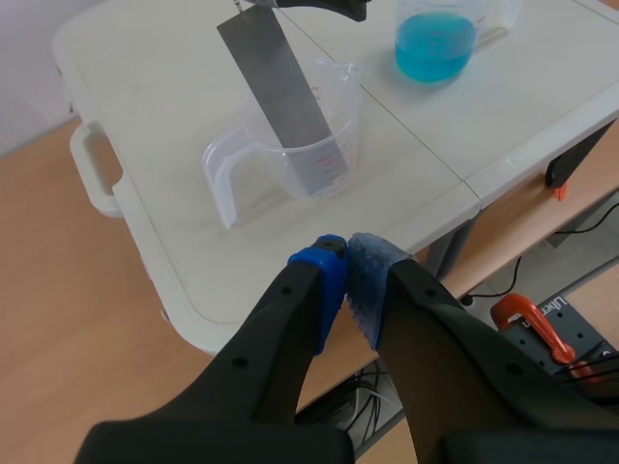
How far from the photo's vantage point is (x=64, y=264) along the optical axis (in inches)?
23.85

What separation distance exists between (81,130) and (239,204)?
0.742 ft

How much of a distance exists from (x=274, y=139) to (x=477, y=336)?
28.0 centimetres

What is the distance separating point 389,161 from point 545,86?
6.87 inches

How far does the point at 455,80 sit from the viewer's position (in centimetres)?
38.3

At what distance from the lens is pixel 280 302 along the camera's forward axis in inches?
3.35

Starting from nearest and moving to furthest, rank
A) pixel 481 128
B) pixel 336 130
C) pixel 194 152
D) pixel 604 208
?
pixel 336 130, pixel 481 128, pixel 194 152, pixel 604 208

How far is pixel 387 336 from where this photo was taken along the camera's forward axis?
10.5 cm

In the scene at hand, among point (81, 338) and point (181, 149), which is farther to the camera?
point (81, 338)

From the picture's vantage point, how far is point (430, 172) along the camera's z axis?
33.9 centimetres

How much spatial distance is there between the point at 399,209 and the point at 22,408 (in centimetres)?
56.7

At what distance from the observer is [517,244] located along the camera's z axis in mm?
527

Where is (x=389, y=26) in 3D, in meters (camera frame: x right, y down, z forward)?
(0.087, -0.244, 0.432)

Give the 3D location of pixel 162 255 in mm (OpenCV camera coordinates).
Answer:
(-130, 14, 329)

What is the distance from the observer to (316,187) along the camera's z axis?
32.5 cm

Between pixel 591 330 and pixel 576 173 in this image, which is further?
pixel 576 173

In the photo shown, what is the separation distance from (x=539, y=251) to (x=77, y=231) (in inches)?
50.69

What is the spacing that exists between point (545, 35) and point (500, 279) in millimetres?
948

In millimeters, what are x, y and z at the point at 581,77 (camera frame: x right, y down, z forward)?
(260, -157, 364)

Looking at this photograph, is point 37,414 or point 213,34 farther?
point 37,414

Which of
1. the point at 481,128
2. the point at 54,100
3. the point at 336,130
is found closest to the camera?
the point at 336,130

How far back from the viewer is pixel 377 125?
370 millimetres

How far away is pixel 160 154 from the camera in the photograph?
0.387m
